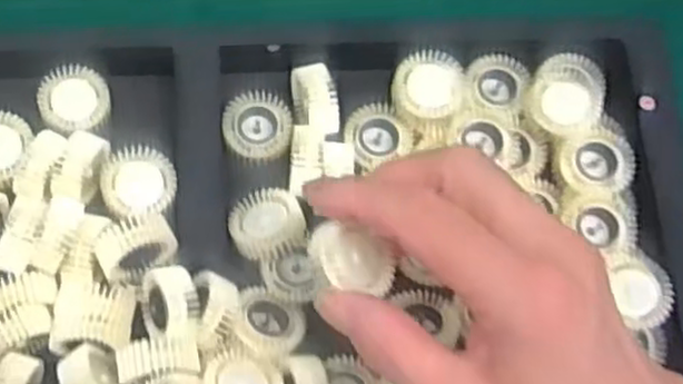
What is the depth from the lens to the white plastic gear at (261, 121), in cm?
37.2
